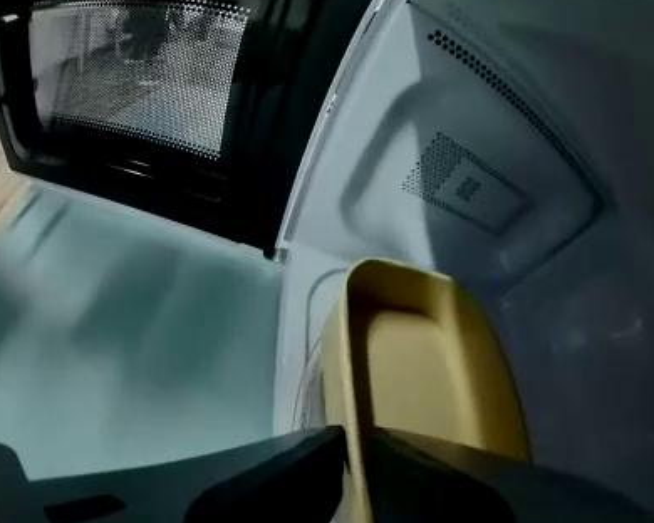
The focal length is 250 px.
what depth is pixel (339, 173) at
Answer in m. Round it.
0.19 m

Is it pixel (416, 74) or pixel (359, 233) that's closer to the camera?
Pixel (416, 74)

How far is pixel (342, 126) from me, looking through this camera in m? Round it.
0.16 m

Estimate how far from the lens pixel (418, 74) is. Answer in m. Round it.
0.13 m

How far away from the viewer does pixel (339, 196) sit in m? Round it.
0.20 m

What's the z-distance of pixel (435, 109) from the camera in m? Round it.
0.15 m

